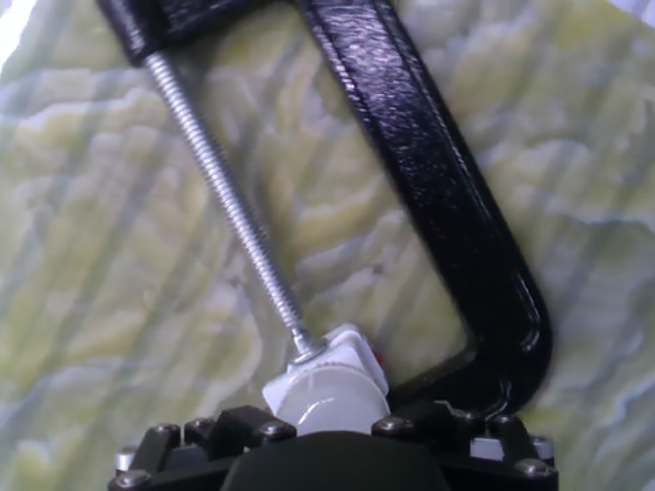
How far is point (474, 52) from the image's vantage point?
1.064 feet

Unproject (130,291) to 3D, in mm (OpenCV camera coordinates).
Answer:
(-108, 25, 341)

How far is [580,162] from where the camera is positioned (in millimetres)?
328

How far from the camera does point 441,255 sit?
32.3 centimetres

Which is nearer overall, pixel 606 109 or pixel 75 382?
pixel 606 109

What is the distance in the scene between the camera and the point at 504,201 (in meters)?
0.331

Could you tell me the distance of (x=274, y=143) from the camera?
0.332m

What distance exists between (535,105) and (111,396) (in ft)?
0.919

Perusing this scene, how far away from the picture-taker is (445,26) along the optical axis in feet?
1.061

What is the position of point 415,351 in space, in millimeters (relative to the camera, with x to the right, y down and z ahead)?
(49, 59, 341)

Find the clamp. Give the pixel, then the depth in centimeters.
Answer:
(450,205), 32.0 centimeters

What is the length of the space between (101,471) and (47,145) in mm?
182

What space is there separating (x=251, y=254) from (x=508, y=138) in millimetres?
150

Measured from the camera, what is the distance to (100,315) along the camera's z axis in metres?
0.343

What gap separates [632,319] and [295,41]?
0.776ft

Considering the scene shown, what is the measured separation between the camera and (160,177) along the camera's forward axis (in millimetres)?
335
